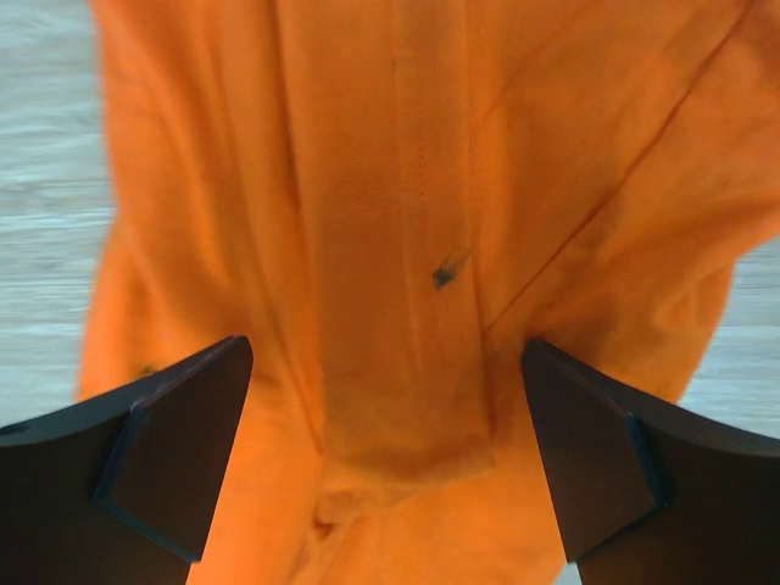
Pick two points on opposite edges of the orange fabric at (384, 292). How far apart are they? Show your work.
True size ≈ 20.2 cm
Edges: (95, 292), (726, 292)
Size in the image = 726 − 95 = 631 px
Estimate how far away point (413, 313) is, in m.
0.139
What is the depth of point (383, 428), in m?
0.147
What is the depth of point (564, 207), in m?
0.132
